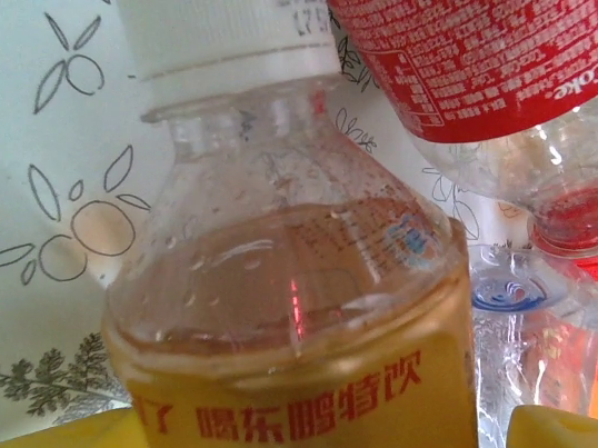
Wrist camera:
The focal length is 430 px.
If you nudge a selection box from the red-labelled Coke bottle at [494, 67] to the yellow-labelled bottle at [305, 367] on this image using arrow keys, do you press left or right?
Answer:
left
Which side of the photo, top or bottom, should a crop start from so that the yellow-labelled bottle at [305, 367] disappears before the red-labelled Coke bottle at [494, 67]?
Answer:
bottom
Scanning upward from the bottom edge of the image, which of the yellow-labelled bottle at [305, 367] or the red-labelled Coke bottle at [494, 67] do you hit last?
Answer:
the red-labelled Coke bottle
